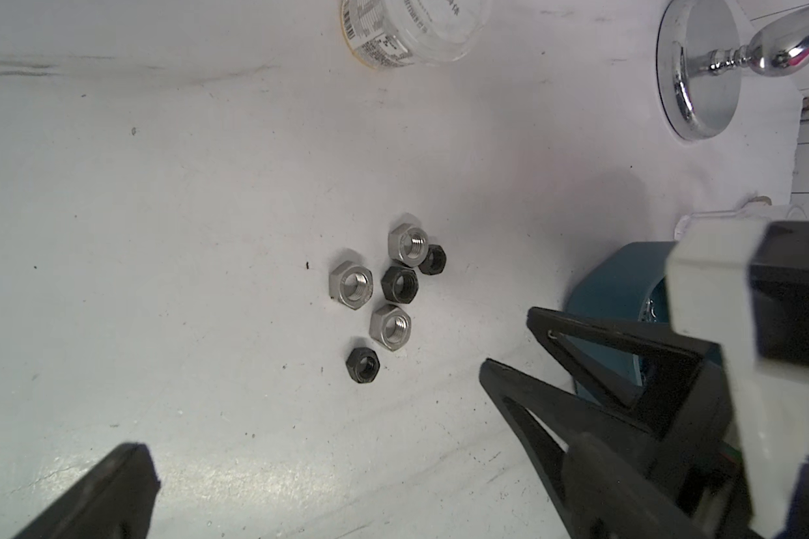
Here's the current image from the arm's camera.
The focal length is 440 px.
[INFO] TCP to the silver nut at (352, 276) along tool axis: 6.3 inches
[INFO] end effector lateral offset to the silver nut at (352, 276): right by 0.2 inches
